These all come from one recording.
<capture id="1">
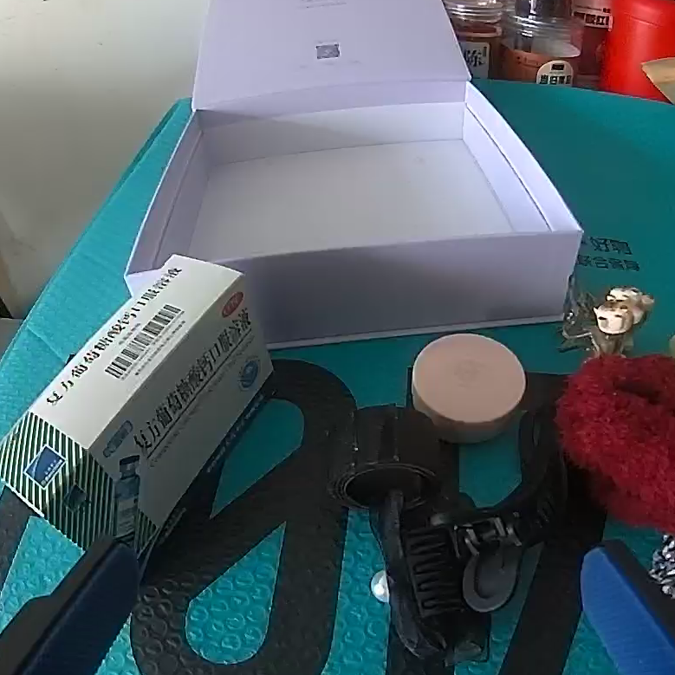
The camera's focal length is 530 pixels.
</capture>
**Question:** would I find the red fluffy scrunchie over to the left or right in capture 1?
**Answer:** right

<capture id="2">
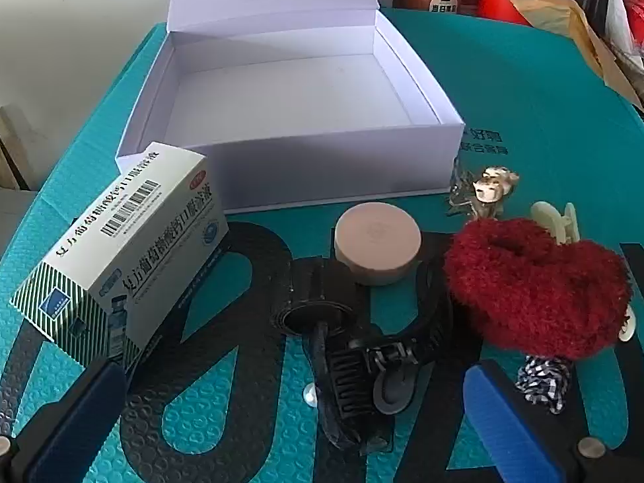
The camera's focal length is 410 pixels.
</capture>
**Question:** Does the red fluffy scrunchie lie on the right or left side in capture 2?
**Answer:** right

